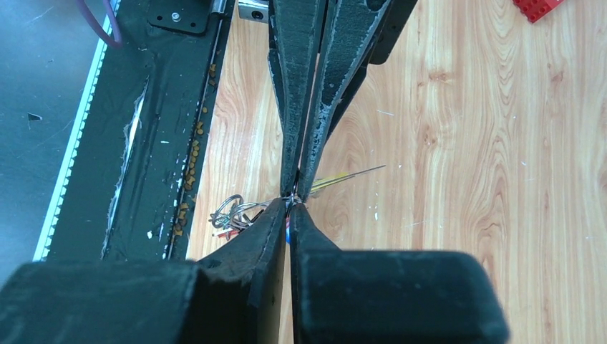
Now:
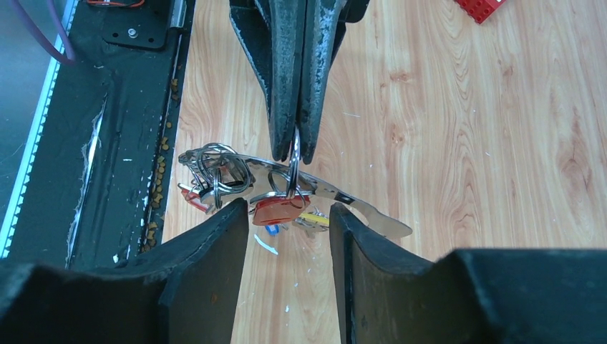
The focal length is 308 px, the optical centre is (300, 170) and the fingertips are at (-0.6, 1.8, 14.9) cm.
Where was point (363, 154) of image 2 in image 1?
[393, 153]
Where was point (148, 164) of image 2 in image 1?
[183, 147]
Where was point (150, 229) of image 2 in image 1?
[182, 210]
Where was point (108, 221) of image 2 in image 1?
[144, 199]
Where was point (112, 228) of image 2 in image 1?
[148, 206]
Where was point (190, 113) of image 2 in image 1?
[225, 100]
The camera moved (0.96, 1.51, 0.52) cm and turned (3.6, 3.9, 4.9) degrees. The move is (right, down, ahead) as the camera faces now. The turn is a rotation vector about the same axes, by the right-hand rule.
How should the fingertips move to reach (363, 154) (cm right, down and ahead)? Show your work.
In image 1: (393, 153)
Lens distortion: small
Corrected for the turn = (393, 153) rotated by (-3.6, -3.9, -4.9) degrees = (369, 166)
Disparity in y = 166 − 154 = 12 px
Pixels from centre = 166 − 170 = -4 px
Depth = (focal length × move down − pixels from centre × move ahead) / disparity = (308 × 1.51 − (-4) × 0.52) / 12 = (465.08 − (-2.08)) / 12 = 467.16 / 12 = 38.9 cm
Right of the camera = (x − centre x) × depth / focal length = (363 − 300) × 38.9 / 308 = 8.0 cm
Down from the camera = (y − centre y) × depth / focal length = (154 − 170) × 38.9 / 308 = -2.0 cm
Offset = (right, down, depth) − fingertips = (8.0, -2.0, 38.9) − (-0.6, 1.8, 14.9) = (8.6, -3.8, 24.0) cm
Between the fingers? no
